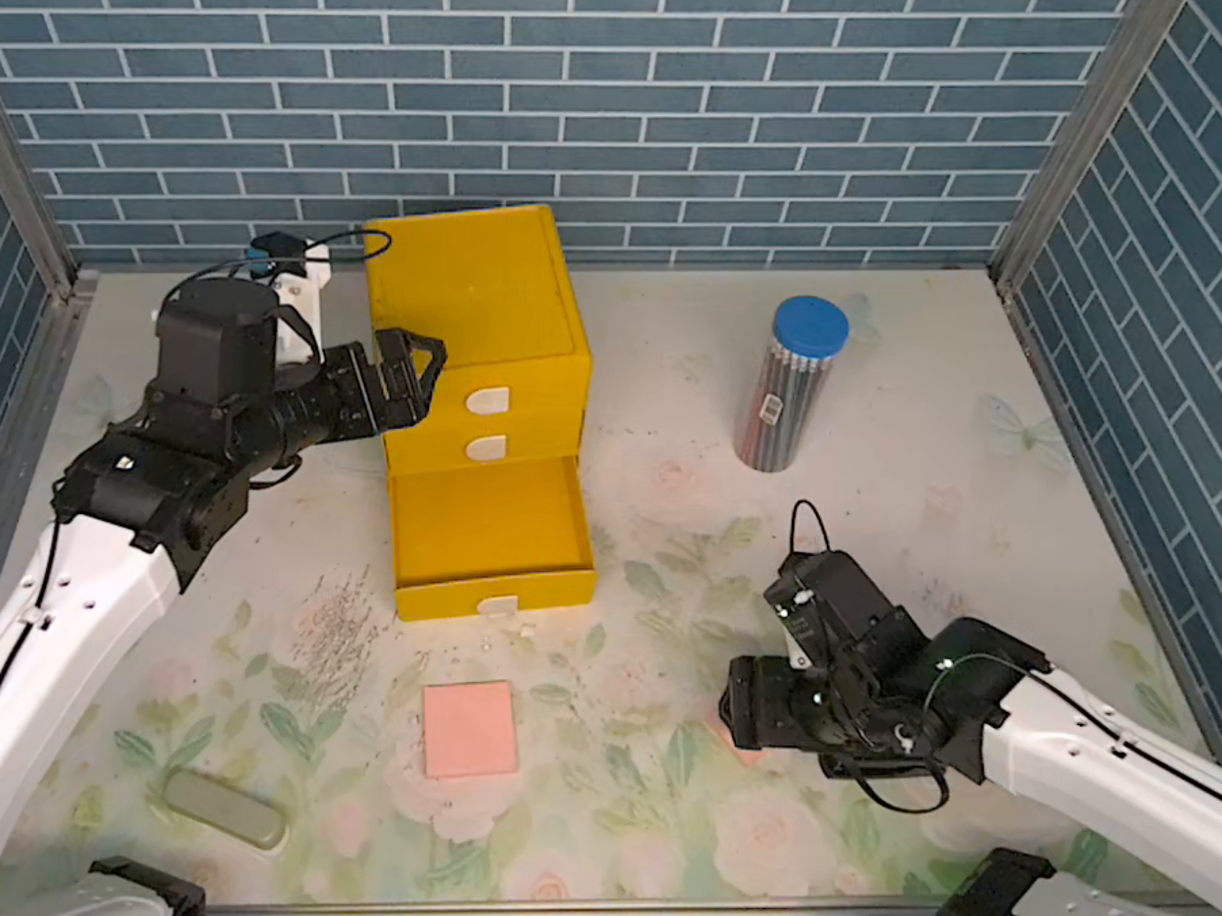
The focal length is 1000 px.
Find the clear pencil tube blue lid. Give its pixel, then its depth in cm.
(809, 329), 91.9 cm
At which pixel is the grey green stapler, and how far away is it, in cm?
(222, 805), 80.6 cm
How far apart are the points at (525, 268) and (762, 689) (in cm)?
41.8
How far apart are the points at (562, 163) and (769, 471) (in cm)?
41.7
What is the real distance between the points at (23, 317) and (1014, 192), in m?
1.197
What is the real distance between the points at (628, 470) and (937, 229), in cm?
52.6
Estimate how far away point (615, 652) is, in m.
0.926
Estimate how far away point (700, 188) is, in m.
1.180
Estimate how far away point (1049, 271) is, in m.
1.208
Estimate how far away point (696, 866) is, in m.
0.813
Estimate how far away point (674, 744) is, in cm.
87.2
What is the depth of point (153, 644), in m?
0.924
